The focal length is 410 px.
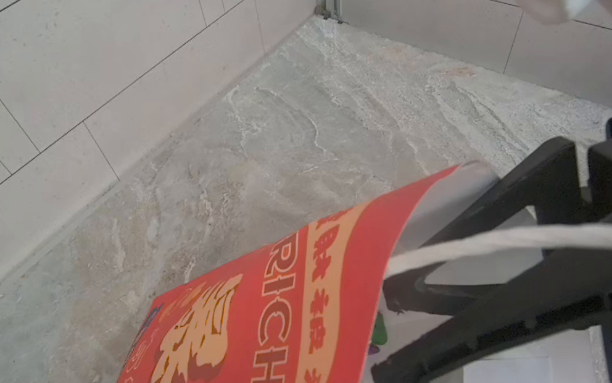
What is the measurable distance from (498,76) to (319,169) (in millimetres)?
279

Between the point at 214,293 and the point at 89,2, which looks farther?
the point at 89,2

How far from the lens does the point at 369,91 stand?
584mm

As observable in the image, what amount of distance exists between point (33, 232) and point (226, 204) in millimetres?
228

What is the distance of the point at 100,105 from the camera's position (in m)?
0.52

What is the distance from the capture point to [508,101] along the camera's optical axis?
1.798 feet

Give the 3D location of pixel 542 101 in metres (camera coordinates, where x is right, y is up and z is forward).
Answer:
(0.295, 0.100, 0.543)

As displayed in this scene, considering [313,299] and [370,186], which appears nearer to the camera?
[313,299]

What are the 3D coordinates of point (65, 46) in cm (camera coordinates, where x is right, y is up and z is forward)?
(-25.6, 13.9, 47.1)

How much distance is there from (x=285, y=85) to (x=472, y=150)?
26.6 cm

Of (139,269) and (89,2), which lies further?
(89,2)

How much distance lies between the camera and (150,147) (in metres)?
0.55

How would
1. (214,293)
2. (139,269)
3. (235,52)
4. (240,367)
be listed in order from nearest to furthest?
(240,367) < (214,293) < (139,269) < (235,52)

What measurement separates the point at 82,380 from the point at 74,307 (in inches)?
3.08

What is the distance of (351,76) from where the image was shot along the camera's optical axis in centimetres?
60.8

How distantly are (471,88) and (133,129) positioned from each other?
0.44 m

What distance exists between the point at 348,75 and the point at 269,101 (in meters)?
0.12

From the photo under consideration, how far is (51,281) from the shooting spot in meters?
0.43

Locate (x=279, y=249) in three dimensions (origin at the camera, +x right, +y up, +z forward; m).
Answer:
(-0.011, -0.023, 0.164)

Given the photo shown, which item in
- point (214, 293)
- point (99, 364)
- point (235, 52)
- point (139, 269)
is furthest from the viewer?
point (235, 52)

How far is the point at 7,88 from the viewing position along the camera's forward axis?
44.0cm

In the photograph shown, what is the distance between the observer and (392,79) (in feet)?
1.95

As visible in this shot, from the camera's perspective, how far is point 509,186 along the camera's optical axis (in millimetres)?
159
